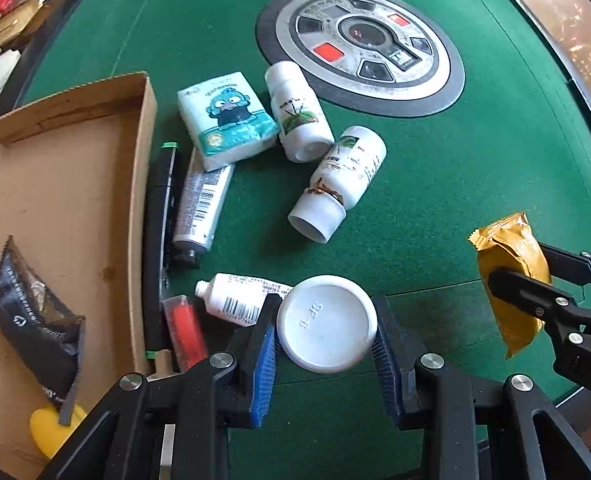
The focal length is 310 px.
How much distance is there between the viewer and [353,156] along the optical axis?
7.17 inches

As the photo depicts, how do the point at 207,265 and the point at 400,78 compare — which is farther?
the point at 400,78

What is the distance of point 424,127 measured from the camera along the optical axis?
224 mm

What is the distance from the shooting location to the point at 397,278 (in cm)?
18.9

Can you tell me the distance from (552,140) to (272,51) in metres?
0.316

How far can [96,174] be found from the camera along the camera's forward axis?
0.188 metres

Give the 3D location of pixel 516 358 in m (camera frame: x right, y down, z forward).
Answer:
(0.168, 0.094, 0.178)

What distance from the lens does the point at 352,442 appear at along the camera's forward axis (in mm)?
159

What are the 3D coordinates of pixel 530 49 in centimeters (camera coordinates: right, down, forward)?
(35.6, -29.8, 29.8)

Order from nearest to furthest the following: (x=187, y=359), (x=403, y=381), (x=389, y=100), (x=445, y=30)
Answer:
(x=403, y=381)
(x=187, y=359)
(x=389, y=100)
(x=445, y=30)

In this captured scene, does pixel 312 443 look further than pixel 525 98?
No

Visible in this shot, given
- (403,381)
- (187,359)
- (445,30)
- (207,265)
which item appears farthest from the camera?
(445,30)

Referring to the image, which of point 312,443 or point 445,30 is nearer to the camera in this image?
point 312,443

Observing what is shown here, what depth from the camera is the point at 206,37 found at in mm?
236

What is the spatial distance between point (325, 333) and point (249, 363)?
0.089 ft

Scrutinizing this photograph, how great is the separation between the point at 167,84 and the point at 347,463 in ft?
1.019

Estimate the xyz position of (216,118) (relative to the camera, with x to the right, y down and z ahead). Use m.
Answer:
(-0.052, -0.077, 0.182)

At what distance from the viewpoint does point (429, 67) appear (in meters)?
0.247

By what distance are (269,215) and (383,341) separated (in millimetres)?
124

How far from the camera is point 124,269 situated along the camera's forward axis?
17.6 centimetres

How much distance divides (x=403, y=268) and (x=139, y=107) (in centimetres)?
23.0

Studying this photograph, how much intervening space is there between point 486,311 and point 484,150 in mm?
141

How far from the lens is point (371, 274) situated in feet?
0.619
